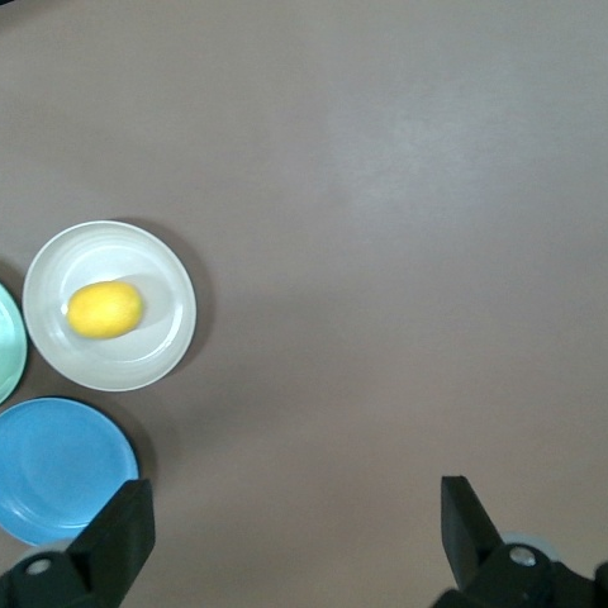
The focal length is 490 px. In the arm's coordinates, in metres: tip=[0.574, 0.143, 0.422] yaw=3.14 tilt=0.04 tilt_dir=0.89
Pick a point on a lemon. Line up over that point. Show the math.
Lemon: pixel (104, 309)
Going straight down, the gripper lands at: (327, 305)
Offset right in the image ≈ -0.233 m
Offset up in the image ≈ 0.008 m
Image right, in the arm's axes = (cos(yaw), sin(yaw)) = (cos(3.14), sin(3.14)) = (-1.000, 0.002)
Image up, in the arm's axes = (-sin(yaw), cos(yaw)) = (-0.002, -1.000)
Move = offset right × image right + offset up × image up = -0.233 × (-1.000, 0.002) + 0.008 × (-0.002, -1.000) = (0.233, -0.008) m
Goal = tip + move = (0.574, 0.143) + (0.233, -0.008) = (0.807, 0.135) m
Distance to move = √(0.233² + (-0.008)²) = 0.233 m
Already lined up (within 0.02 m)? 0.233 ≥ 0.02, so no
